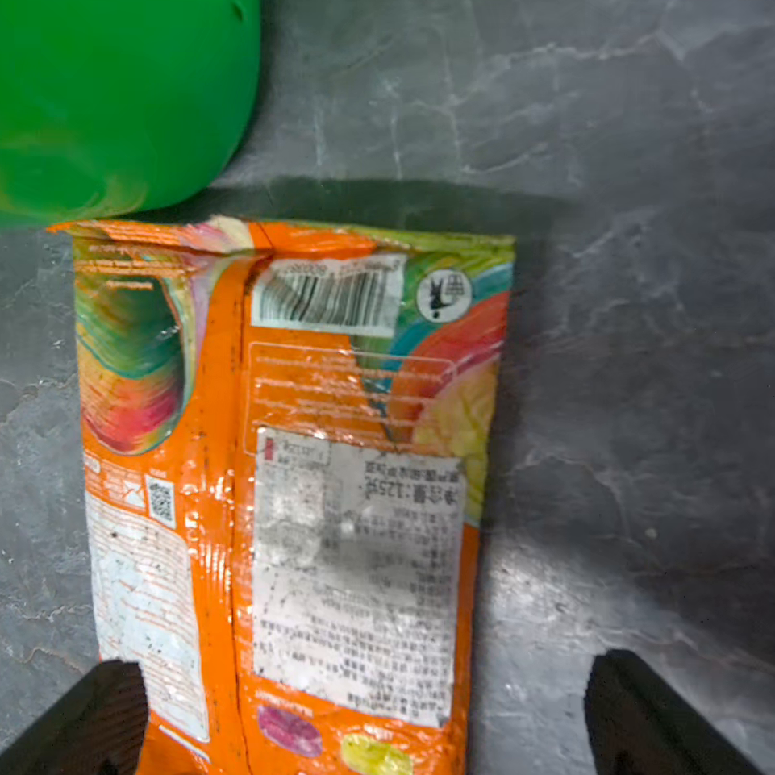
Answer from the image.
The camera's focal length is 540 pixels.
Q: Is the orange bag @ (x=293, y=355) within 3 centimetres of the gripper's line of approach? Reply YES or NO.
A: NO
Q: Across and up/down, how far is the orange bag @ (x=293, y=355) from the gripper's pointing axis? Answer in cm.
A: It's 1.7 centimetres to the left and 4.1 centimetres up in the gripper's frame.
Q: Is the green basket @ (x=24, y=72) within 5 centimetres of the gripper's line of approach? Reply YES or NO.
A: NO
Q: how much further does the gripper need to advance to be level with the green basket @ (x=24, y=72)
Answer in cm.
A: 3.3 centimetres.
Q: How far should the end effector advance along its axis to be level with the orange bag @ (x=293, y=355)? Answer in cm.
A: Looks like 4.9 centimetres.
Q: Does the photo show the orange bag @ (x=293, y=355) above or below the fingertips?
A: The orange bag @ (x=293, y=355) appears above the fingertips in the photo.
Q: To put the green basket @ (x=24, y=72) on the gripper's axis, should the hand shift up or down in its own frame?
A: Shift up.
